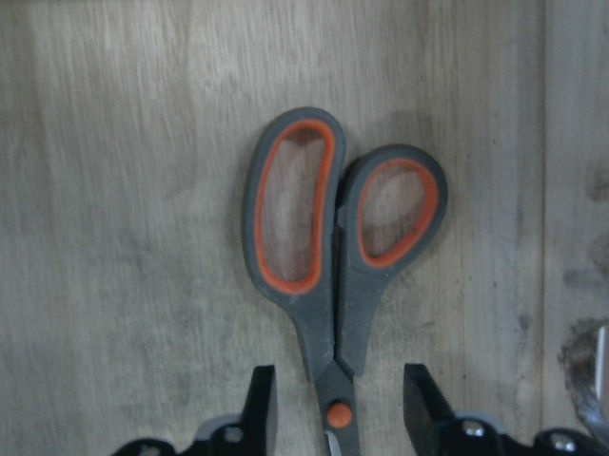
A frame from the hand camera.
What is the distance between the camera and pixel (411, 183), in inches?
Maybe 6.9 in.

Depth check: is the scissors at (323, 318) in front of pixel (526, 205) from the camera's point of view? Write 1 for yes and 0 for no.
0

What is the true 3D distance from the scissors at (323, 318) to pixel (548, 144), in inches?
About 3.8 in.

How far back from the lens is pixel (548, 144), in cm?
13.7 cm or so.

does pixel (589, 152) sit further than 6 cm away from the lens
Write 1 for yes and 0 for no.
1

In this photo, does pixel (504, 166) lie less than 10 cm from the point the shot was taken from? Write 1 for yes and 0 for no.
0

